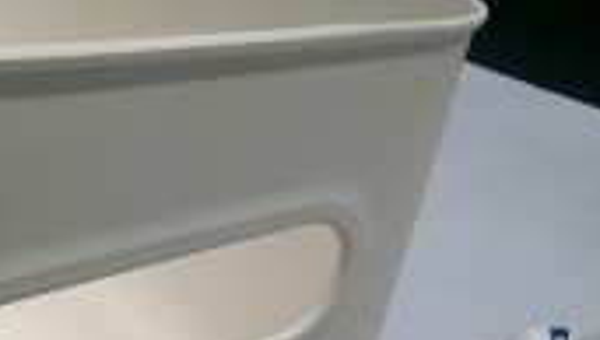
Prompt: How far back from the spot at pixel <352, 271> is the spot at pixel <507, 247> along the optical axis? Answer in a sentence.
Response: Taking the spot at pixel <352, 271> as the reference, the spot at pixel <507, 247> is farther away by 23.8cm.

Prompt: How far off is the spot at pixel <391, 92> from whoever took this picture? Answer in a sentence.
Response: From the lens, the spot at pixel <391, 92> is about 15.1cm away.

Prompt: Looking at this photo, what's the depth of the spot at pixel <226, 264>? Answer in a sentence.
Response: From the look of it, the spot at pixel <226, 264> is 25.9cm from the camera.

Prompt: Tell me how far into the scene the spot at pixel <598, 40> sits, measured from the camera. Answer in a sentence.
Response: The spot at pixel <598, 40> sits 108.4cm from the camera.

Prompt: Please report the distance between the lens and the spot at pixel <289, 134>. Answer in a sentence.
Response: The spot at pixel <289, 134> appears at a camera distance of 13.5cm.

Prompt: Can you tell how far the spot at pixel <321, 243> is from the camera? Answer in a sentence.
Response: The spot at pixel <321, 243> is at a depth of 22.3cm.

Prompt: How far apart, point to point, are the spot at pixel <289, 134> and the spot at pixel <391, 92>? Answer in a sentence.
Response: The distance from the spot at pixel <289, 134> to the spot at pixel <391, 92> is 2.7cm.

